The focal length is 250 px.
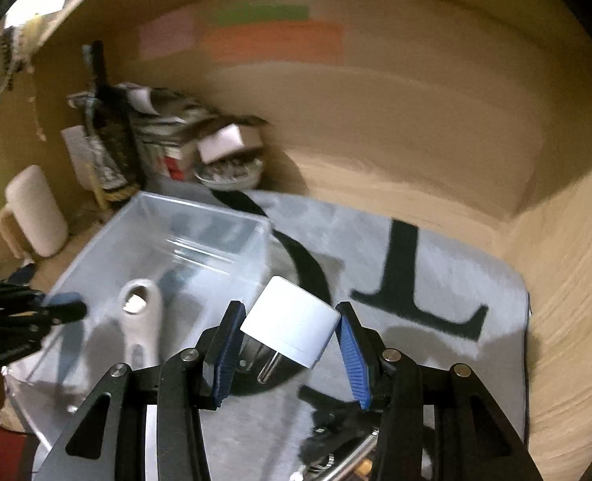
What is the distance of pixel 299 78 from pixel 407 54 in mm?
153

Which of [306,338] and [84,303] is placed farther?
[84,303]

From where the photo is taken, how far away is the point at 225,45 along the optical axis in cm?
27.7

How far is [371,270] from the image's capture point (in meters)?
0.267

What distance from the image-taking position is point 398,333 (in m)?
0.211

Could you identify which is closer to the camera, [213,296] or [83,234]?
[213,296]

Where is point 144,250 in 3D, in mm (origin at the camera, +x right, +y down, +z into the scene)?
(-182, 10, 256)

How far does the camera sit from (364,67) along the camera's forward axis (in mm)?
252

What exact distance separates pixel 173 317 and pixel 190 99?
1.163 ft

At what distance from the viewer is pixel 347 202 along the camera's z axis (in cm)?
39.3

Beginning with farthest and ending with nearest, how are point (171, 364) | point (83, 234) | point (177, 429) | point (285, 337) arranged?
point (83, 234)
point (285, 337)
point (171, 364)
point (177, 429)

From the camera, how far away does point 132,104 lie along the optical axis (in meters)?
0.249

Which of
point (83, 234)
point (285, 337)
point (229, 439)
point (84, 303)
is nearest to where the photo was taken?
point (285, 337)

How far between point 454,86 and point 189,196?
0.393 m

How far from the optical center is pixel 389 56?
0.229 m

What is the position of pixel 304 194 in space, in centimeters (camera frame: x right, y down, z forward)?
(1.4, -7.7, 40.9)

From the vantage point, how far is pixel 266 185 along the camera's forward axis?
0.421m

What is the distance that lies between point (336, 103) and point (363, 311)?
0.883ft

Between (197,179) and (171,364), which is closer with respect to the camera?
(171,364)

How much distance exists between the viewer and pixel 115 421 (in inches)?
1.48

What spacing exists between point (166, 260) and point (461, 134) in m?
0.416

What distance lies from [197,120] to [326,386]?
0.361 m

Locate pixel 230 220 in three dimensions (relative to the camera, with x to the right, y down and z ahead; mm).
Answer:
(-59, -18, 216)
